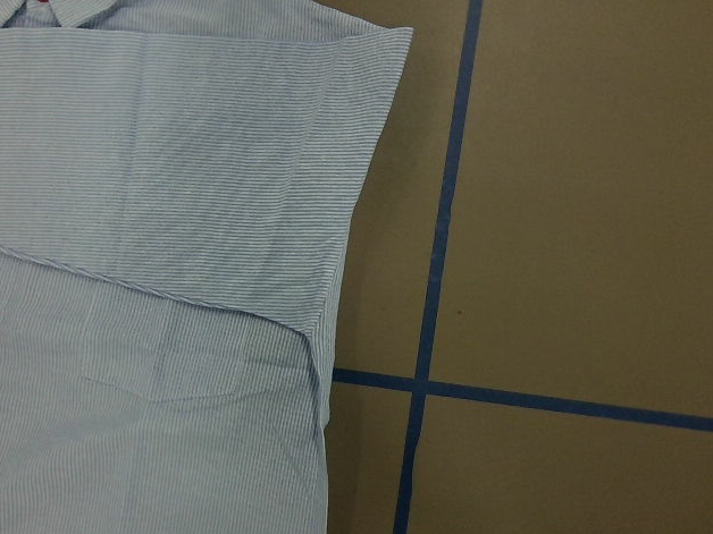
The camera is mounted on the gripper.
[request] What's the distance to the point at (674, 249) from the camera position?
[reply] 15.1 inches
[request] How far away from the viewer does the point at (324, 23) sit?
[reply] 15.1 inches
[request] How far is the point at (687, 121) from me, looking through this camera?
[reply] 15.2 inches
[request] Tell me the distance from the camera to the point at (2, 130).
[reply] 14.8 inches
[request] Give me the depth of the point at (469, 271).
[reply] 15.0 inches
[request] Tell me how far it is between the point at (385, 476) and the point at (119, 321).
[reply] 8.6 inches
[request] Calculate the distance from the point at (2, 130) to the point at (687, 121).
[reply] 19.6 inches
